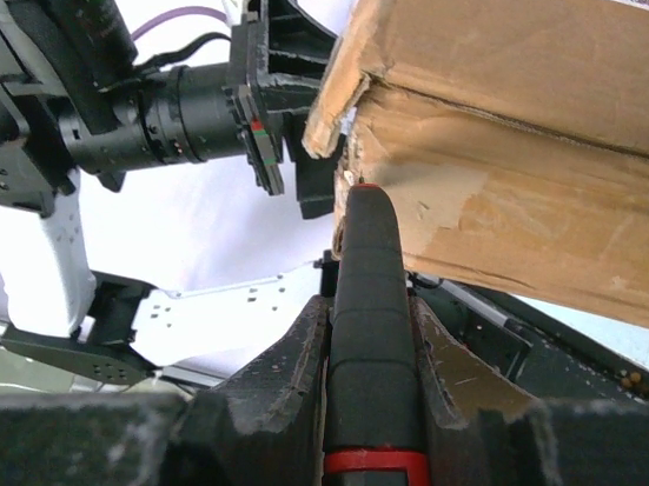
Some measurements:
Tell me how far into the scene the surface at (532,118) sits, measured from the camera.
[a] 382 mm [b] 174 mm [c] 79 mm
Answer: b
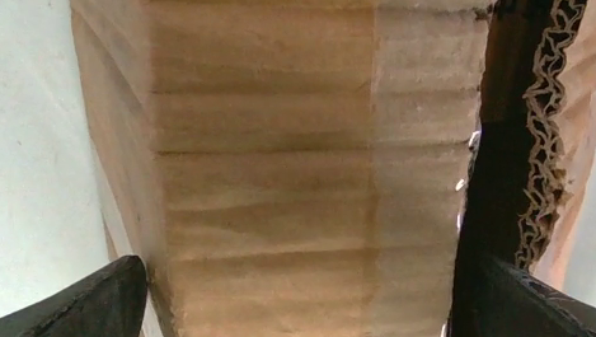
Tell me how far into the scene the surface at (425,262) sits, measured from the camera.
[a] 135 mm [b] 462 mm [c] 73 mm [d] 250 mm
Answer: a
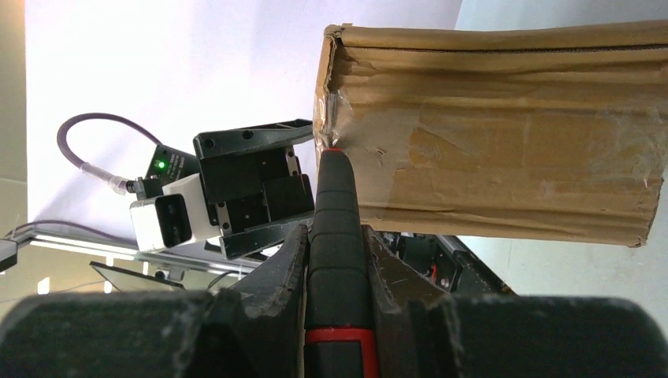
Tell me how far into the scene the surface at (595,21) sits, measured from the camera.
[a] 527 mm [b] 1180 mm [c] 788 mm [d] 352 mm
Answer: d
